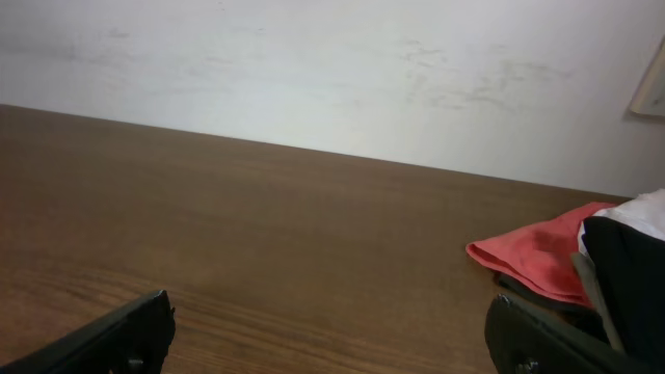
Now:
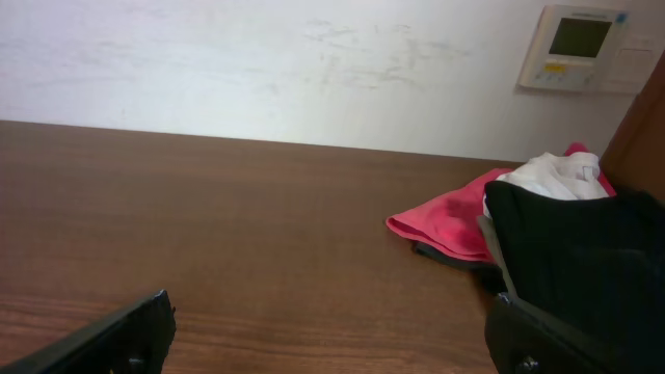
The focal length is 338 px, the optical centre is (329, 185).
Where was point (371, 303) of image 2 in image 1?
[448, 332]
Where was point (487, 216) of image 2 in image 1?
[584, 254]
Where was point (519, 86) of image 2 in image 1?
[630, 113]
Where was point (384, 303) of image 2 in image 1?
[463, 334]
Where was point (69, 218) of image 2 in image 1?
[171, 212]
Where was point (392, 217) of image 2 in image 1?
[473, 244]
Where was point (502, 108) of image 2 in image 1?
[607, 136]
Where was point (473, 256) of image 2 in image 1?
[565, 296]
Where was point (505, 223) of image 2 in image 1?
[608, 266]
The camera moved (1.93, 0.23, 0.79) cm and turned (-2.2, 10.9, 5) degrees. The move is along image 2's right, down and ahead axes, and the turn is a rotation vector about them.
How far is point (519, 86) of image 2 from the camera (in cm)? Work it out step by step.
Match in image 1: (630, 113)
Lens distortion: small
Corrected for the turn = (630, 113) rotated by (2.2, -10.9, -5) degrees = (526, 89)
Shift in x = 526 − 519 = 7 px, too small to triangulate
Depth by eye ≈ 57.4 cm
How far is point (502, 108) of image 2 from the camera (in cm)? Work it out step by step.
Match in image 1: (607, 136)
Lens distortion: small
Corrected for the turn = (607, 136) rotated by (2.2, -10.9, -5) degrees = (509, 111)
Shift in x = 509 − 502 = 7 px, too small to triangulate
Depth by eye ≈ 59.3 cm
